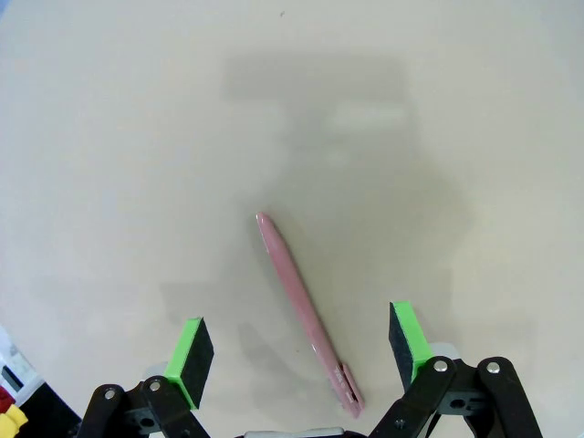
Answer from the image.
depth of the pink pen at x=305, y=310 - 6.6in
estimated depth of the spot at x=349, y=164 - 5.8in
closest to lens, the spot at x=383, y=22 or the spot at x=441, y=212 - The spot at x=383, y=22
estimated 3D distance, the spot at x=441, y=212 to the pink pen at x=305, y=310 - 3.3in
closer one (the spot at x=179, y=188, the spot at x=460, y=384) - The spot at x=460, y=384
the spot at x=264, y=422 range from camera - 8.2in
